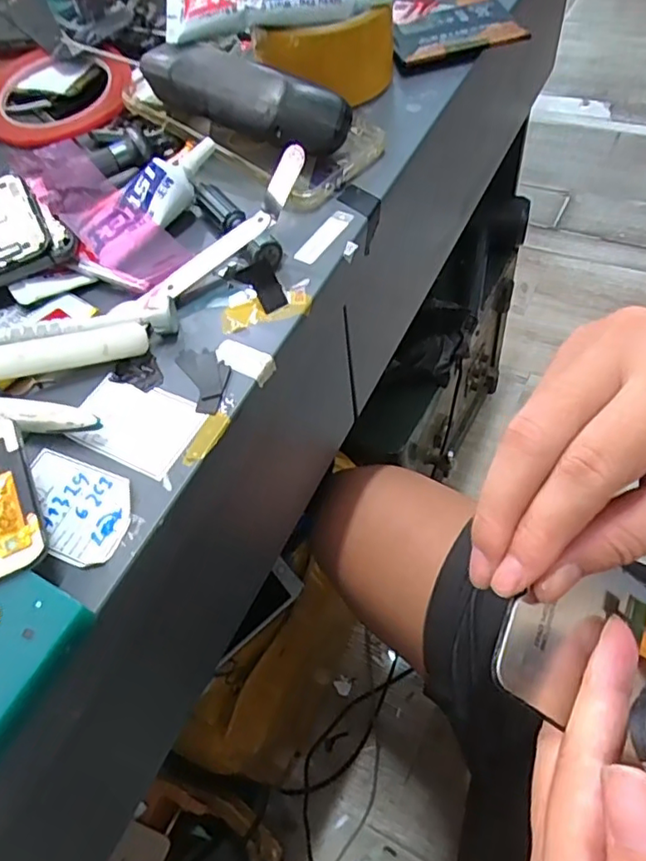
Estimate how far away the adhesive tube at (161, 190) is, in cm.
33.4
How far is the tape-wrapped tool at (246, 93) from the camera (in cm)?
36.0
